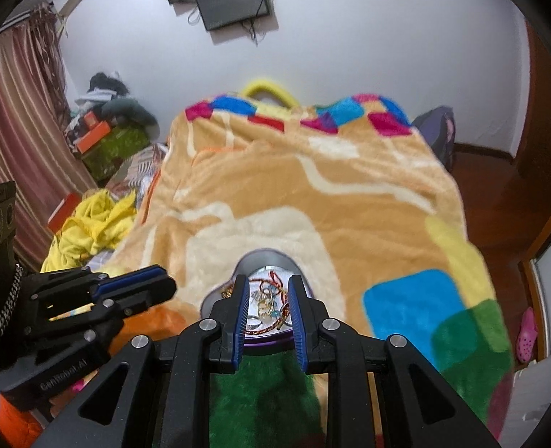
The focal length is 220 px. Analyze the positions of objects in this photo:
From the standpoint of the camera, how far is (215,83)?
123.0cm

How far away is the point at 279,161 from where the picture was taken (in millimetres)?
332

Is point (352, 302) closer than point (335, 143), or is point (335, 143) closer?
point (352, 302)

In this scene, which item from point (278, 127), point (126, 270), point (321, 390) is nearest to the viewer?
point (321, 390)

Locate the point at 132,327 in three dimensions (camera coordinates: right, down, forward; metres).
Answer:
(-0.154, 0.112, 0.186)

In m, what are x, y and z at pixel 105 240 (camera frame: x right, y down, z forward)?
(-0.466, 0.044, 0.481)

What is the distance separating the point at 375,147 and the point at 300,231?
15.05 inches

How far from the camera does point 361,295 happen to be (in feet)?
0.619

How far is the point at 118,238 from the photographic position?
487mm

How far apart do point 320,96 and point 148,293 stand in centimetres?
142.9

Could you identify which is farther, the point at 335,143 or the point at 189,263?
the point at 335,143

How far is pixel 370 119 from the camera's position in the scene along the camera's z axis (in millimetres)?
541

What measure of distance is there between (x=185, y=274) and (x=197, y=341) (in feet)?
0.679

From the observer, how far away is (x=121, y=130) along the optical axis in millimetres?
1262

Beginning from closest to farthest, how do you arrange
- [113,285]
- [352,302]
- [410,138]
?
[113,285]
[352,302]
[410,138]

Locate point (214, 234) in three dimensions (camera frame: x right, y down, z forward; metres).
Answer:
(-0.080, 0.014, 0.286)

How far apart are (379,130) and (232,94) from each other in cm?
50.8

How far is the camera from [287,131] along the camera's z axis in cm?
58.4

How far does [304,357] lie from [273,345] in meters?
0.103

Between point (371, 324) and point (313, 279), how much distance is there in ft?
0.243

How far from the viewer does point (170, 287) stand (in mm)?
130

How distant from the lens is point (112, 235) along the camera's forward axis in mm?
480

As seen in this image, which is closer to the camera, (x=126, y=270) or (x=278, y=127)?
(x=126, y=270)
